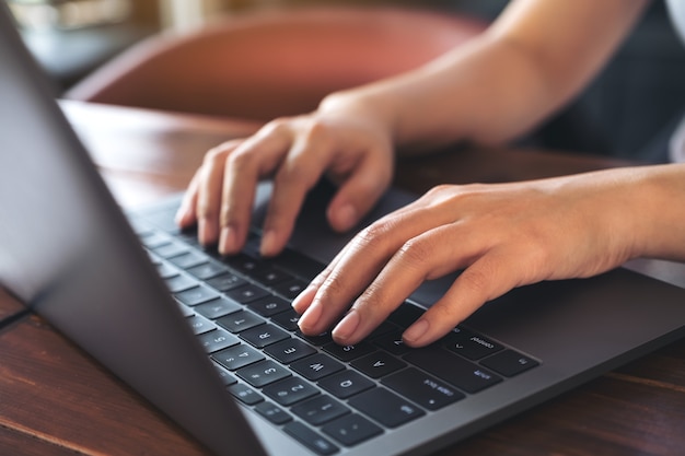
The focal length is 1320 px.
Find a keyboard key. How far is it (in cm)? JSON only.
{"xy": [452, 369], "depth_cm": 49.4}
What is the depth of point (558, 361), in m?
0.499
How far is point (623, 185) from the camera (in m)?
0.583
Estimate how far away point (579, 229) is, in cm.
55.8
